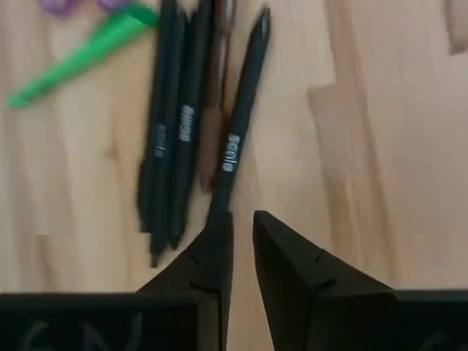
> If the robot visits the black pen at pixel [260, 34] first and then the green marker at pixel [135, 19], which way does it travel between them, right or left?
left
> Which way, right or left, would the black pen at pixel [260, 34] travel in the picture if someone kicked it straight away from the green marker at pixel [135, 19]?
right
